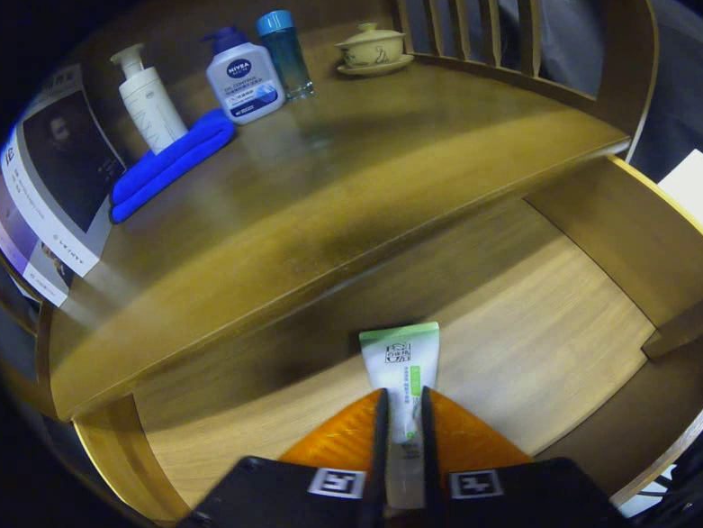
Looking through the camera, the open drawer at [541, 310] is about 18.3 cm away.
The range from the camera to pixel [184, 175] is 22.0 cm.
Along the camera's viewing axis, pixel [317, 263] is 11.4 cm out.
